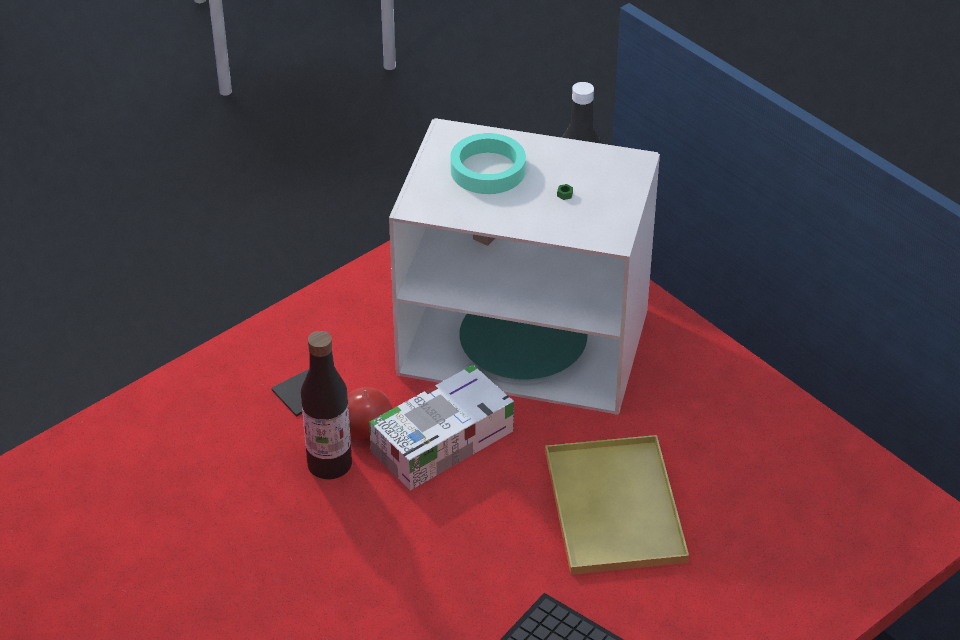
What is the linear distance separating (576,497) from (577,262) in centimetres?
33.6

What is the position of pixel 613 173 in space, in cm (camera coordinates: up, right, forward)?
(19.6, 17.9, 257.4)

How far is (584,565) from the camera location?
2438 mm

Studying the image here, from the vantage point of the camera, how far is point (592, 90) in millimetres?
2691

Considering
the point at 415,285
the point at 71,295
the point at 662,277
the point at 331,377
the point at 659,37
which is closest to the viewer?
the point at 331,377

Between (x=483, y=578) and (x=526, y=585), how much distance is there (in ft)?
0.18

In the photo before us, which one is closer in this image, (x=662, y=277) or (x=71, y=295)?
(x=662, y=277)

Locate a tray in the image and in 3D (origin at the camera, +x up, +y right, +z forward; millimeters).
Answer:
[615, 505], at (-244, 178, 2526)

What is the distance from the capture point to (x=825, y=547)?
247.7 cm

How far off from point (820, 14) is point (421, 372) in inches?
87.18

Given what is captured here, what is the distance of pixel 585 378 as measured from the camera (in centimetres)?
269.4

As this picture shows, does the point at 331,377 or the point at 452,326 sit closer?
the point at 331,377

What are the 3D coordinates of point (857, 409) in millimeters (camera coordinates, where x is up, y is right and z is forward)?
(-141, 593, 3020)

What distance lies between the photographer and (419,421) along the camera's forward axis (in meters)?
2.56

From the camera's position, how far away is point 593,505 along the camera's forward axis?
8.287ft

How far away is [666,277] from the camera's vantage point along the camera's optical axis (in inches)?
128.29

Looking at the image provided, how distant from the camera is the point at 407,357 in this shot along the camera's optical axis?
2.73 m

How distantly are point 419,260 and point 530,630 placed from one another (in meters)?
0.57
